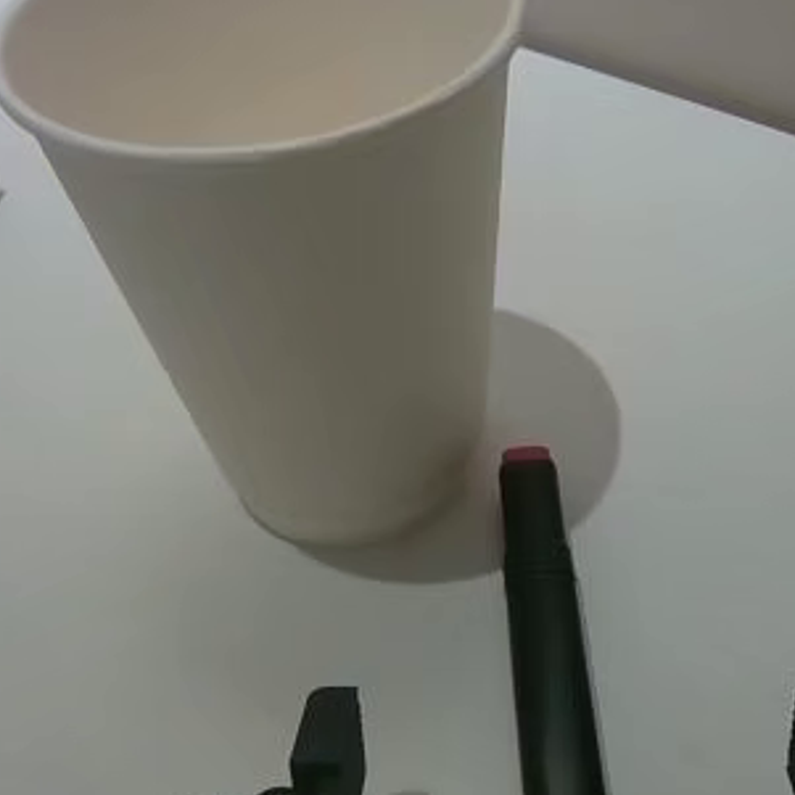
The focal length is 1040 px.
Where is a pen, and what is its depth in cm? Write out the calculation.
Pixel: (558, 658)
Edge pixels: (514, 695), (590, 686)
Size in pixels = sqrt((590 - 514)^2 + (695 - 686)^2) = 77 px
True size ≈ 1.5 cm
Depth = focal length * true size / size in pixels = 1040 * 1.5 / 77 = 20.3 cm
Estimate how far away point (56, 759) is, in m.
0.209
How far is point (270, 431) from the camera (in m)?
0.206
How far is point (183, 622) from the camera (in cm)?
23.0
